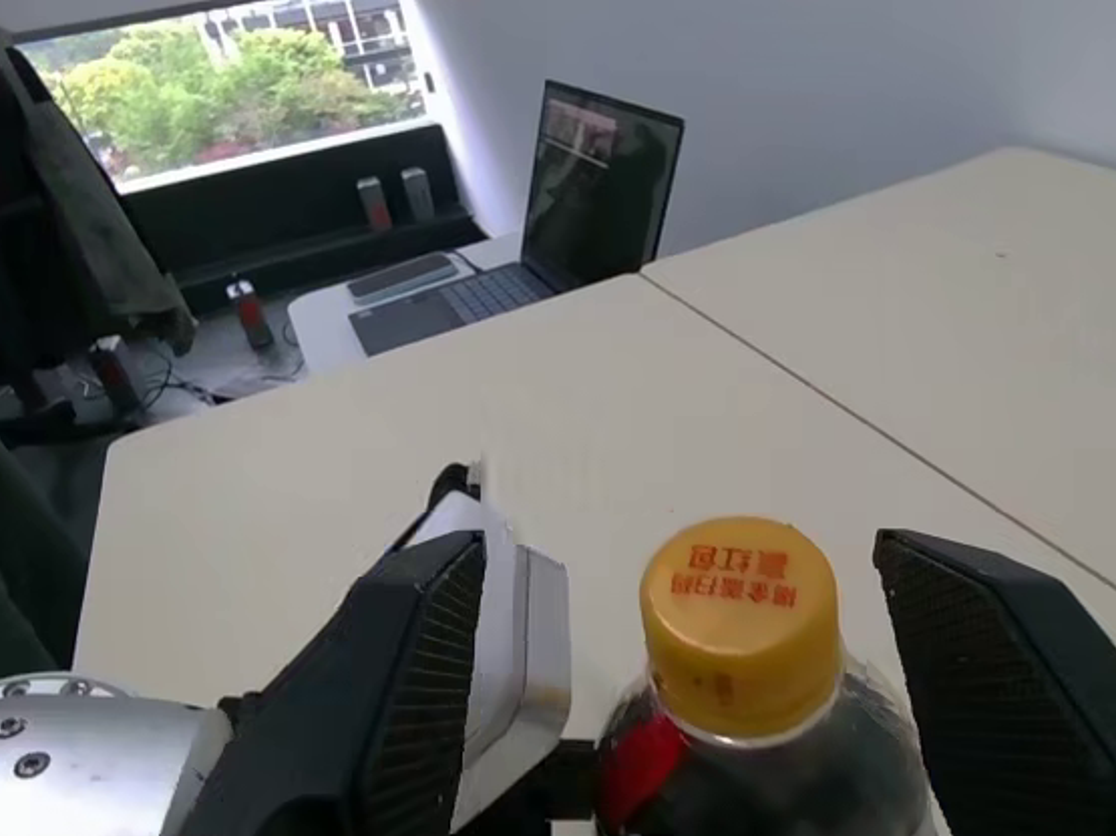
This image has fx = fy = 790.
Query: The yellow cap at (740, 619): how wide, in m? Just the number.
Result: 0.026
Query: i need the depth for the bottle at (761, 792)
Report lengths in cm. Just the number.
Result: 12.1
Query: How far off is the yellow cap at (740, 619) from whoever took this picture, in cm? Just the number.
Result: 10.4
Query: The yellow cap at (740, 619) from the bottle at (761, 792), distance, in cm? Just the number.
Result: 3.4
